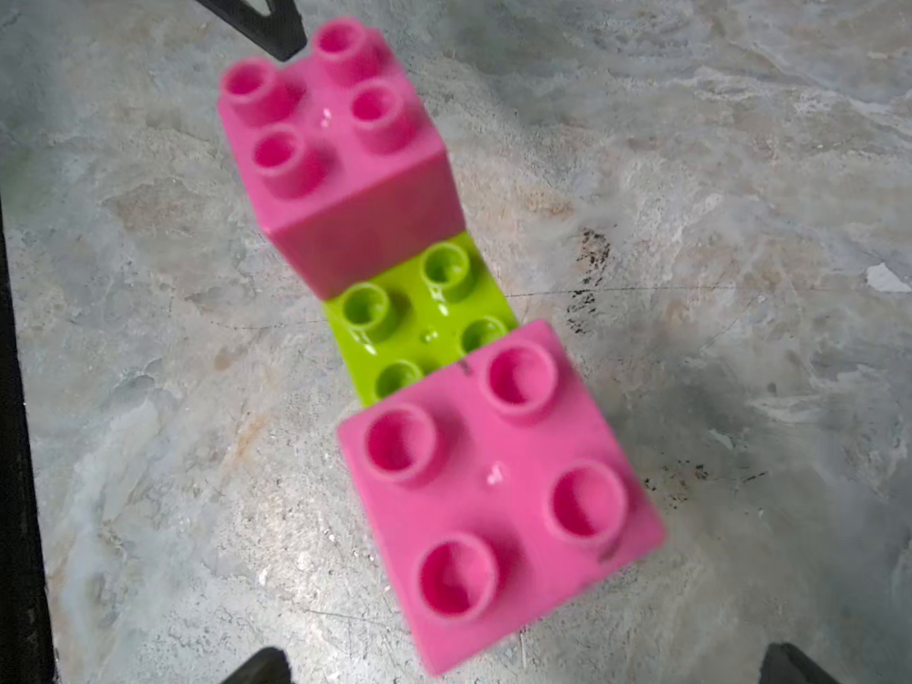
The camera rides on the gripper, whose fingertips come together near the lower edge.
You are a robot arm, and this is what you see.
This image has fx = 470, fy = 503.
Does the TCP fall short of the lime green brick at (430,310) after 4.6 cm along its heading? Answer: no
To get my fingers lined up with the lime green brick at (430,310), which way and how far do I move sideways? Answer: About 17 mm left, I think.
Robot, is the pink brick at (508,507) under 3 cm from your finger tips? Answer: no
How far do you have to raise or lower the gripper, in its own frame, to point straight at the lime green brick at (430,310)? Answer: Move the gripper 63 mm up.
